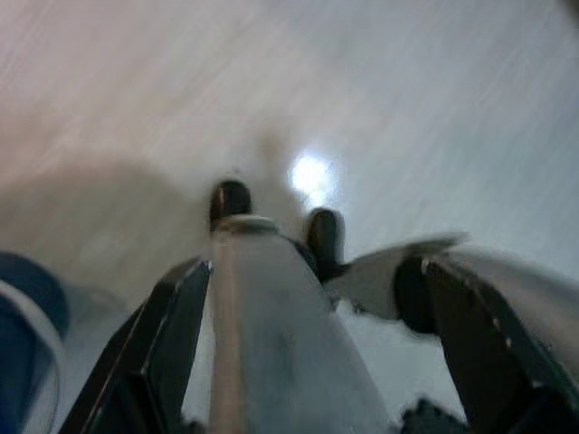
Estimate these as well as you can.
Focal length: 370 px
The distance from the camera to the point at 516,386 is 0.069 meters.
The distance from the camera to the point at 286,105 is 0.629 meters.
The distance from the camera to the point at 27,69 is 0.530 meters.
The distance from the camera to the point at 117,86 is 0.572 meters.
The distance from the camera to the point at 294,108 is 0.636 meters.
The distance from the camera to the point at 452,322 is 0.096 meters.
